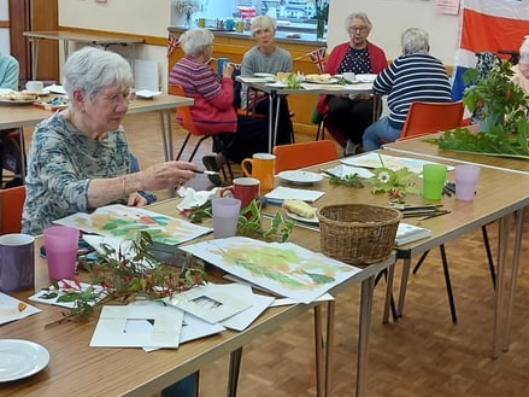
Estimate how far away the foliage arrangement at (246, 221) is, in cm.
206.2
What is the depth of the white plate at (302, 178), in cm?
266.8
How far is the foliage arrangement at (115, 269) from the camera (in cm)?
167.9
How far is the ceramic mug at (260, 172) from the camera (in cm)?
252.9
